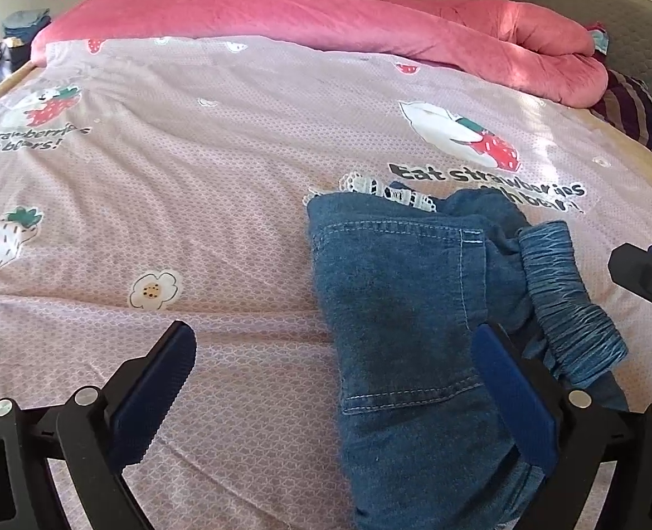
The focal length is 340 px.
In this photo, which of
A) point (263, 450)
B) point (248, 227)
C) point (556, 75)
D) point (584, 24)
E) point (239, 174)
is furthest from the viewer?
point (584, 24)

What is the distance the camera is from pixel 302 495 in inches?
5.03

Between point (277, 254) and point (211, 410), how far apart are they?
0.358ft

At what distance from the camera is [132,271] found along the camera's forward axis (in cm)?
19.5

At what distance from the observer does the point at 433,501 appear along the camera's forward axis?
9.4 centimetres

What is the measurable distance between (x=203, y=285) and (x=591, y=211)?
16.06 inches

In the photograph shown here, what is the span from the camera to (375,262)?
0.168 m

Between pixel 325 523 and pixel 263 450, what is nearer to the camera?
pixel 325 523

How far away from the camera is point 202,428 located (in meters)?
0.142

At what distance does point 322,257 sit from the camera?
0.577ft

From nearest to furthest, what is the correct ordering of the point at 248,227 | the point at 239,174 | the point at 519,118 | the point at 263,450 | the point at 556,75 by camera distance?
the point at 263,450 < the point at 248,227 < the point at 239,174 < the point at 519,118 < the point at 556,75

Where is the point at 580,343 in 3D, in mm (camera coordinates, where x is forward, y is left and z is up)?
(122, -114, -39)

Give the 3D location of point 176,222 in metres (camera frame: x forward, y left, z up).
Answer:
(0.227, 0.107, 0.028)

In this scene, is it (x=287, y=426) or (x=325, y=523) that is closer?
(x=325, y=523)

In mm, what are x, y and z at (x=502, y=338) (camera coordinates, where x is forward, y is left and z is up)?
(94, -54, -24)

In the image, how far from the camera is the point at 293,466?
0.137 metres

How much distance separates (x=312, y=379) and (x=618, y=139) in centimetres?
92.9

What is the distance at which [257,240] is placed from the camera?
0.746ft

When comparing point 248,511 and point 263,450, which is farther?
point 263,450

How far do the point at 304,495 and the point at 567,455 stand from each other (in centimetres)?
11.7

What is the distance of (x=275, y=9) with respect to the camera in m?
0.502

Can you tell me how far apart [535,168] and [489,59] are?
40.2 centimetres

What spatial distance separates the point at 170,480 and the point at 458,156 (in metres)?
0.373
